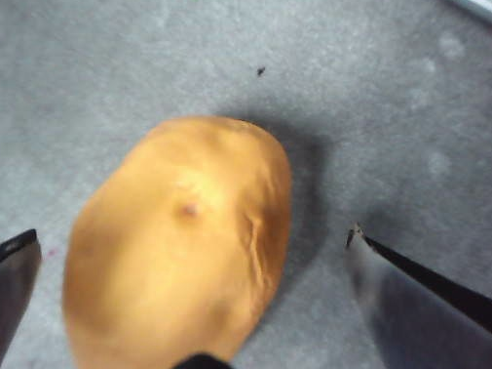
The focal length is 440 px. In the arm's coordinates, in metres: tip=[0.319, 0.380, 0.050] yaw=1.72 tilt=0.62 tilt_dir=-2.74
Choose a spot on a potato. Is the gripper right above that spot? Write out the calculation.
Potato: at (174, 261)
Going straight down, the gripper lands at: (194, 241)
Gap right in the picture ≈ -0.001 m
Gap up in the picture ≈ -0.005 m
Picture right, in the arm's axes = (cos(yaw), sin(yaw)) = (cos(1.72), sin(1.72)) = (-0.149, 0.989)
Picture up, in the arm's axes = (-sin(yaw), cos(yaw)) = (-0.989, -0.149)
Move = gap right × picture right + gap up × picture up = -0.001 × (-0.149, 0.989) + (-0.005) × (-0.989, -0.149) = (0.005, 0.000) m
New position = tip + move = (0.319, 0.380) + (0.005, 0.000) = (0.324, 0.380) m
Length of the move = √(0.005² + 0.000²) = 0.005 m
Lined up (within 0.02 m)? 0.005 < 0.02, so yes
